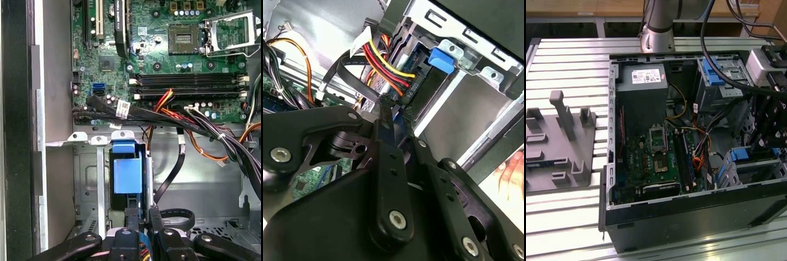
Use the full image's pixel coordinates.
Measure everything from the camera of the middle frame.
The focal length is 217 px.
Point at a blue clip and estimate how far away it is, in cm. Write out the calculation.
Pixel: (442, 59)
Endpoints: (430, 54), (454, 67)
Size in pixels = sqrt((454 - 430)^2 + (67 - 54)^2) = 27 px
Actual size ≈ 1.8 cm
Distance from the camera = focal length * actual size / size in pixels = 217 * 1.8 / 27 = 14.5 cm
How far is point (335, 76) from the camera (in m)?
0.30
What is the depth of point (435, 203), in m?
0.08
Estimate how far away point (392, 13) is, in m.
0.12
